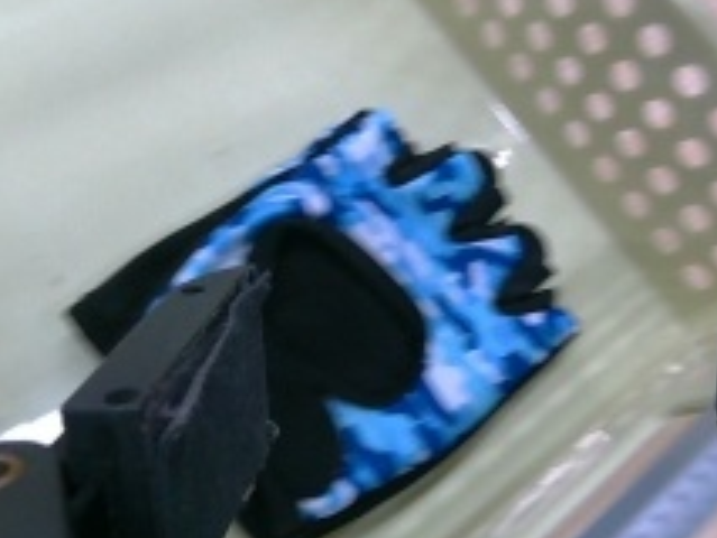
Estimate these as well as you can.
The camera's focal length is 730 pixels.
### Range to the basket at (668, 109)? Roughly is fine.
Close to 20 centimetres.

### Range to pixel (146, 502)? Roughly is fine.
Around 7 centimetres.

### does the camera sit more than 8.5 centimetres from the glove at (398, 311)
yes

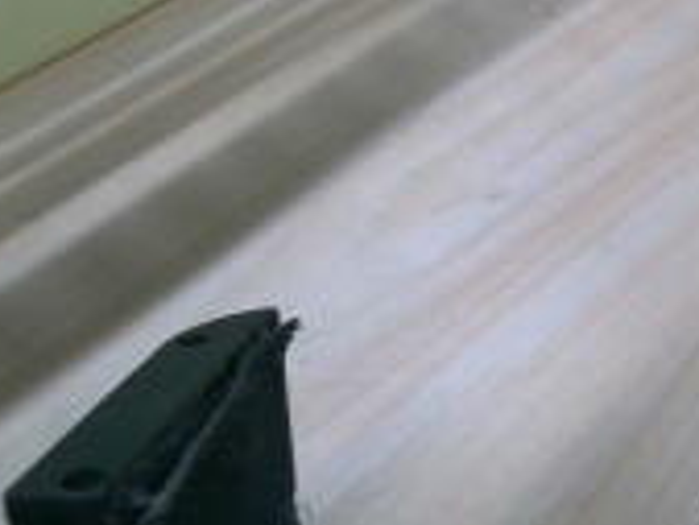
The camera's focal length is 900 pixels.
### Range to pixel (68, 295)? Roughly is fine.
Close to 13 centimetres.

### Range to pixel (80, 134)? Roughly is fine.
Around 15 centimetres.

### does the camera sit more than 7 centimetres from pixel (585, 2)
yes

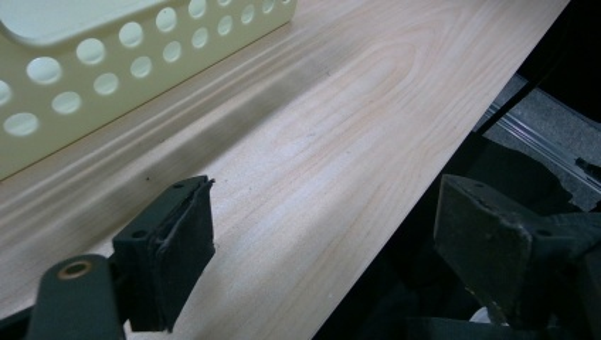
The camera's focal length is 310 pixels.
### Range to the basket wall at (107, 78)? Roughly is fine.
Close to 12 centimetres.

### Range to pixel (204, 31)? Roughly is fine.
Around 14 centimetres.

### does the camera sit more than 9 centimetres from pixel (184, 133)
yes

